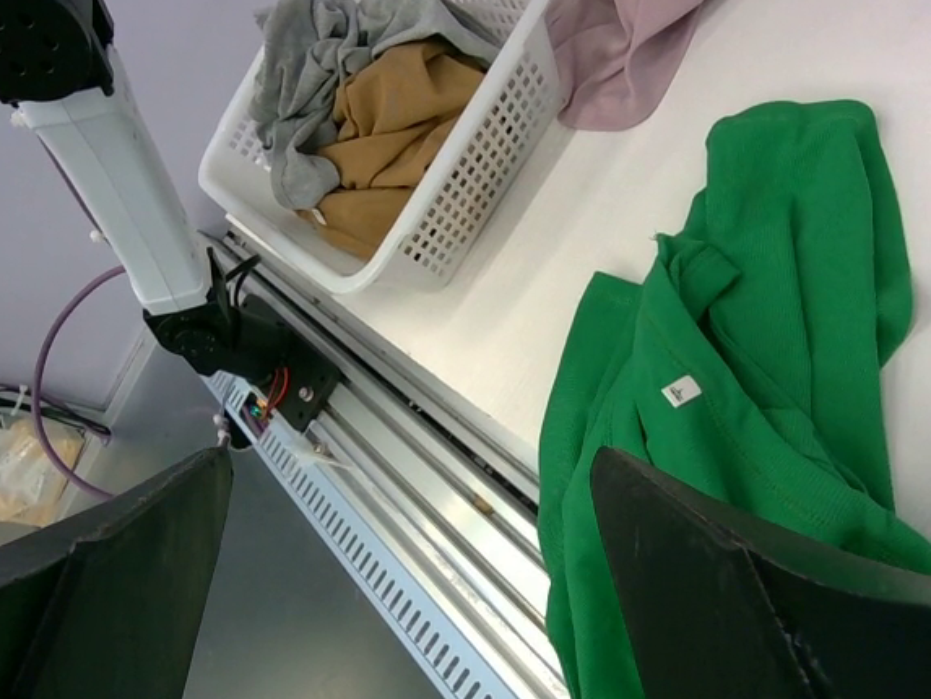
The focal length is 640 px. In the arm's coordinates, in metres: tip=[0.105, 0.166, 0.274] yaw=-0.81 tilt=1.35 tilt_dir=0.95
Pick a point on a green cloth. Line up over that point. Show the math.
Green cloth: pixel (777, 301)
Going straight down, the gripper lands at: (731, 564)
Gap right in the picture ≈ 0.055 m
Gap up in the picture ≈ 0.129 m
Picture right, in the arm's axes = (cos(yaw), sin(yaw)) = (cos(-0.81), sin(-0.81)) = (0.689, -0.724)
Picture up, in the arm's axes = (-sin(yaw), cos(yaw)) = (0.724, 0.689)
Move = gap right * picture right + gap up * picture up = 0.055 * (0.689, -0.724) + 0.129 * (0.724, 0.689) = (0.131, 0.049) m
Goal = tip + move = (0.105, 0.166) + (0.131, 0.049) = (0.236, 0.215) m
Length of the move = sqrt(0.131^2 + 0.049^2) = 0.140 m
Lined up already (within 0.02 m)? 0.140 >= 0.02, so no
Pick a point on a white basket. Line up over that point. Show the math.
White basket: pixel (506, 116)
Going straight down, the gripper lands at: (731, 564)
Gap right in the picture ≈ -0.072 m
Gap up in the picture ≈ 0.306 m
Picture right, in the arm's axes = (cos(yaw), sin(yaw)) = (cos(-0.81), sin(-0.81)) = (0.689, -0.724)
Picture up, in the arm's axes = (-sin(yaw), cos(yaw)) = (0.724, 0.689)
Move = gap right * picture right + gap up * picture up = -0.072 * (0.689, -0.724) + 0.306 * (0.724, 0.689) = (0.172, 0.263) m
Goal = tip + move = (0.105, 0.166) + (0.172, 0.263) = (0.277, 0.429) m
Length of the move = sqrt(0.172^2 + 0.263^2) = 0.314 m
Lined up already (within 0.02 m)? 0.314 >= 0.02, so no
